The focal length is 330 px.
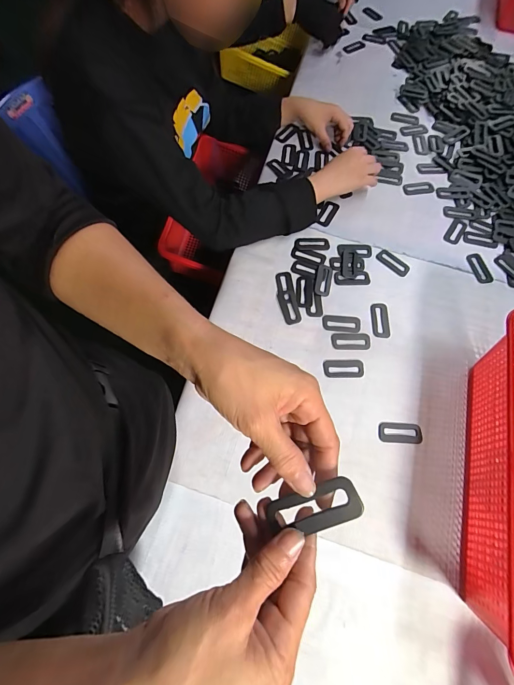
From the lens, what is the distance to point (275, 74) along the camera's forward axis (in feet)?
2.935

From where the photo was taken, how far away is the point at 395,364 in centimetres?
50.6

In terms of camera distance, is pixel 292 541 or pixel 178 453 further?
pixel 178 453

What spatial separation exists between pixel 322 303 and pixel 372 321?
0.085 meters

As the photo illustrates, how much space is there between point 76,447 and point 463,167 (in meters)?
0.831

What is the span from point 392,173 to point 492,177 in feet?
0.657

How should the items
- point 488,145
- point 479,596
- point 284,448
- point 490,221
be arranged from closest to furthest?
point 284,448 < point 479,596 < point 490,221 < point 488,145

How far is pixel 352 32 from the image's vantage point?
0.884 metres

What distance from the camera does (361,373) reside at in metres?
0.498

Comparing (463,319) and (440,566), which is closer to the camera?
(440,566)

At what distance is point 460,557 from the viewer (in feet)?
1.353

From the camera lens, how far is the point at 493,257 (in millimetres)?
598

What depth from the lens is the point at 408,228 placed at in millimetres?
618

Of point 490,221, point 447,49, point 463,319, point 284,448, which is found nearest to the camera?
point 284,448

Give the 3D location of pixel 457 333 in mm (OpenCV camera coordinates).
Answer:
(325, -15, 535)

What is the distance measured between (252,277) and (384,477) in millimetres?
362

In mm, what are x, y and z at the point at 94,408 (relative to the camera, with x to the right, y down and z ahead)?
(-133, 54, 271)

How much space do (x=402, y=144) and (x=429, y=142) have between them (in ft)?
0.217

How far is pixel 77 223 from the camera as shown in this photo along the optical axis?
0.254 metres

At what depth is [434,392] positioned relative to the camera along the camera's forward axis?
49.4 centimetres

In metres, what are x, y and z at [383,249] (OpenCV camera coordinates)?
(0.225, -0.167, 0.589)

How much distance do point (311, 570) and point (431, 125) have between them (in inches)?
35.41

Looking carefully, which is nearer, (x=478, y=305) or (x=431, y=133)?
(x=478, y=305)
